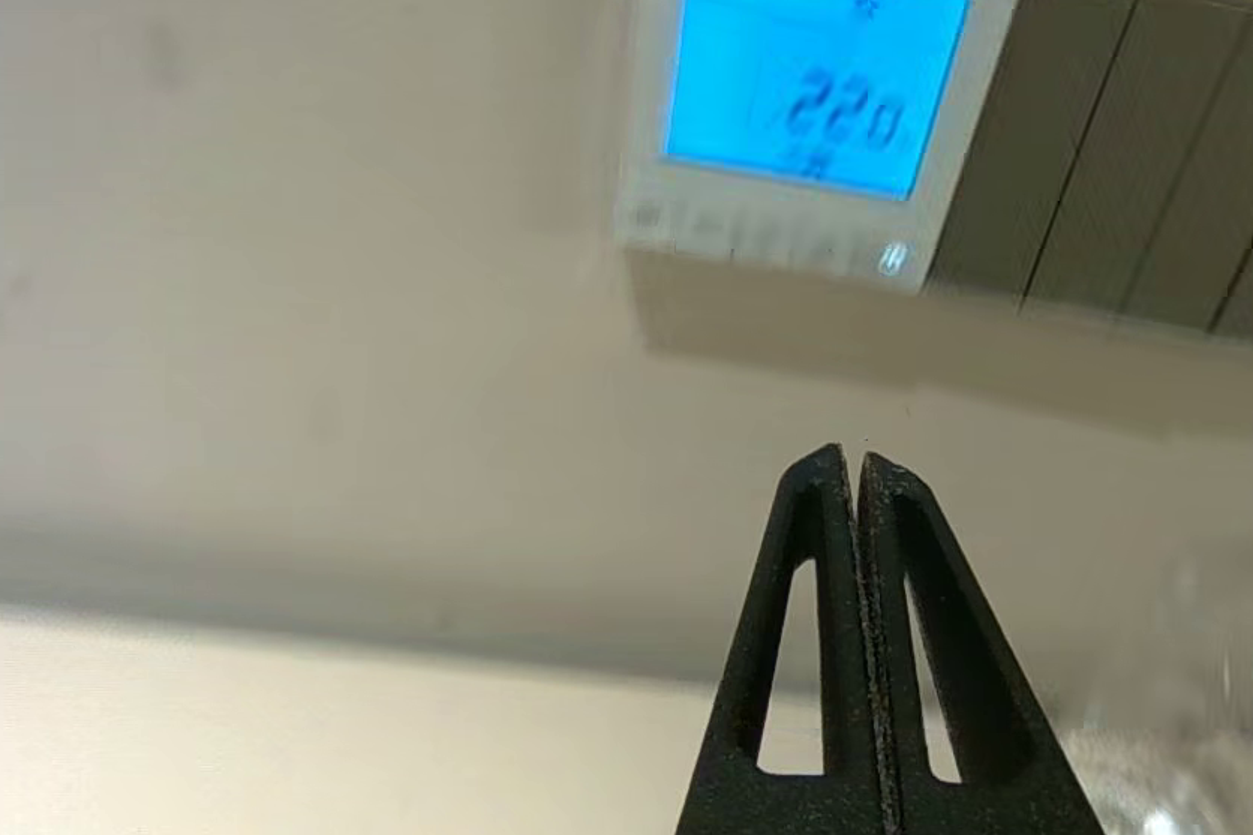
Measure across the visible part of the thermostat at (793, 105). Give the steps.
Physical size ≈ 8.4 cm
Edge pixels: (632, 87), (975, 127)
Size in the image = √((975 − 632)² + (127 − 87)²) = 345 px
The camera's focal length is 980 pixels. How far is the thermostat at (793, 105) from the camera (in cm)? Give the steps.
Depth = focal length × physical size ÷ size in the image = 980 × 8.4 ÷ 345 = 23.9 cm
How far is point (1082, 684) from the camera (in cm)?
40.7
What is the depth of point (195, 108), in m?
0.25
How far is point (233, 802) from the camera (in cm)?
30.6
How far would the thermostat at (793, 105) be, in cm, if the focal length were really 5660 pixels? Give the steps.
Depth = focal length × physical size ÷ size in the image = 5660 × 8.4 ÷ 345 = 137.8 cm
